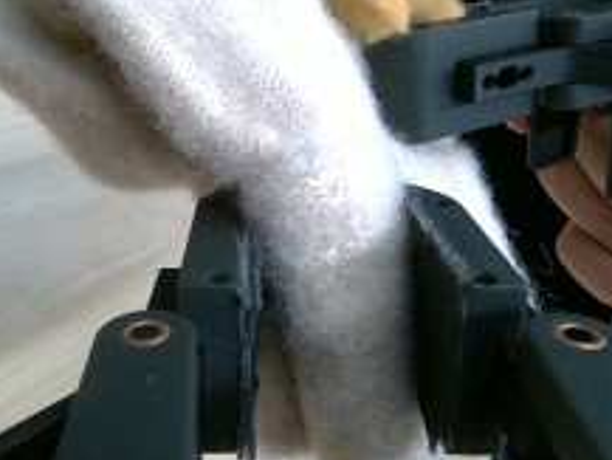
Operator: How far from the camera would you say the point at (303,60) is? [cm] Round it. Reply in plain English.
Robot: It's roughly 9 centimetres from the lens.
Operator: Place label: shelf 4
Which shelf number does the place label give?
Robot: The label gives shelf 4.
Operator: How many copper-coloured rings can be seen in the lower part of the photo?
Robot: Two
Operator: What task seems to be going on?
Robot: Gripping a soft, fuzzy whitish fabric item
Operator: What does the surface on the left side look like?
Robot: Pale, light wood grain
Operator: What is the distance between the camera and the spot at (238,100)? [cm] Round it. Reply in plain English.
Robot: About 9 centimetres.
